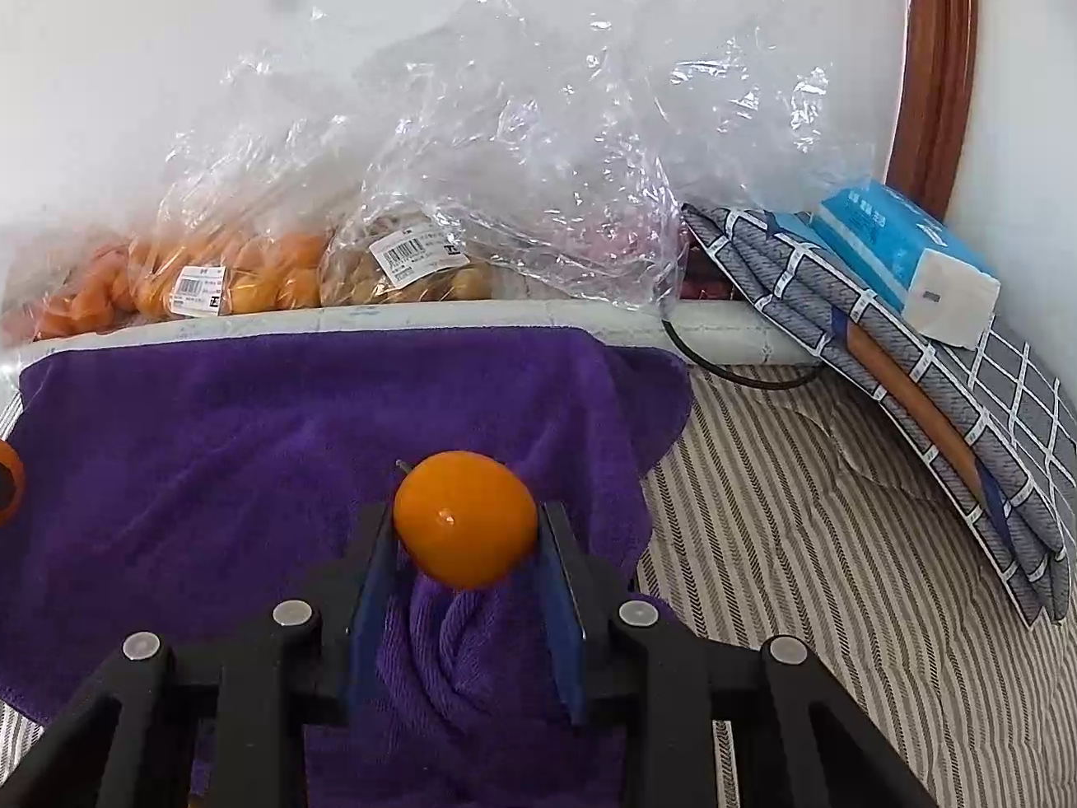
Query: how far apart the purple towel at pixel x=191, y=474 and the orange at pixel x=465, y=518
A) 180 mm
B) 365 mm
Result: A) 180 mm
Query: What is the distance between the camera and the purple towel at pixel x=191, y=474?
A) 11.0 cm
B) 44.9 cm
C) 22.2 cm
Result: C) 22.2 cm
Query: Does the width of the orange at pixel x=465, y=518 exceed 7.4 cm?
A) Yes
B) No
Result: B) No
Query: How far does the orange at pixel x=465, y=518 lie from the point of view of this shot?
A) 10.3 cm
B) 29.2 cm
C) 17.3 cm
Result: A) 10.3 cm
